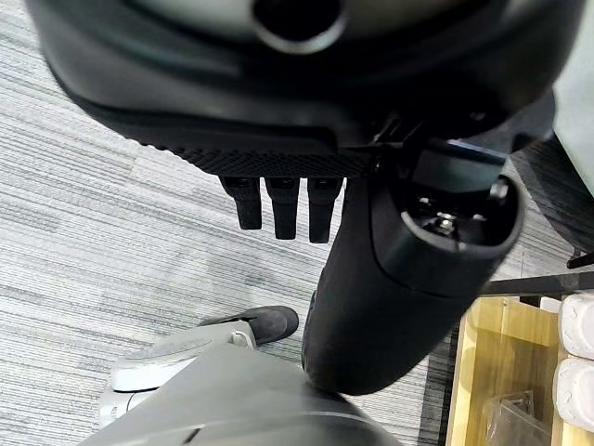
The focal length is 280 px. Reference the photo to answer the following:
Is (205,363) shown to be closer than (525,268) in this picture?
Yes

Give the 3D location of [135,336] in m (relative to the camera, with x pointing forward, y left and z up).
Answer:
(0.499, 0.312, -0.181)

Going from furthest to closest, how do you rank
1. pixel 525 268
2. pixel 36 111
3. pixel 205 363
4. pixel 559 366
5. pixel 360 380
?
pixel 525 268 > pixel 36 111 > pixel 559 366 > pixel 205 363 > pixel 360 380

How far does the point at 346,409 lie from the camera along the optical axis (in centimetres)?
9.0

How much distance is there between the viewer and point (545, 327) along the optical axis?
23.13 inches

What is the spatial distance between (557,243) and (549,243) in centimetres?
2.8

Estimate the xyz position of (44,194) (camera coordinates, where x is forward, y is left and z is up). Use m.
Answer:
(0.479, 0.457, 0.068)

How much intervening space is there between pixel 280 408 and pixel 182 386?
0.200ft

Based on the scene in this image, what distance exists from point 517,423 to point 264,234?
1.858 feet

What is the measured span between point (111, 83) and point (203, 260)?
1.713 feet

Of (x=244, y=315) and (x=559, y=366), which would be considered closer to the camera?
(x=559, y=366)

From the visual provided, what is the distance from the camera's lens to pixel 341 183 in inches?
4.21

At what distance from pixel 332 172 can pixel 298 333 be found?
1.757 feet

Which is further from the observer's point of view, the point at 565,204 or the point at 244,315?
the point at 565,204

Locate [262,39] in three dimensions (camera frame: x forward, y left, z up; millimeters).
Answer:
(41, 7, 29)

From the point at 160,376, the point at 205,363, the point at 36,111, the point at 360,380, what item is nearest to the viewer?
the point at 360,380

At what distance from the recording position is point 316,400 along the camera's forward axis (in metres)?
0.094

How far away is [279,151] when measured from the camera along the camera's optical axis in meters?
0.065

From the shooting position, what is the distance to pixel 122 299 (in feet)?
1.635

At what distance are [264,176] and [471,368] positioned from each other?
0.607 m

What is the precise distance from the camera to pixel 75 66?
0.045m

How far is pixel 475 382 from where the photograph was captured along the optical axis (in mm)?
529

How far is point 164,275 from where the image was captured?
0.518m
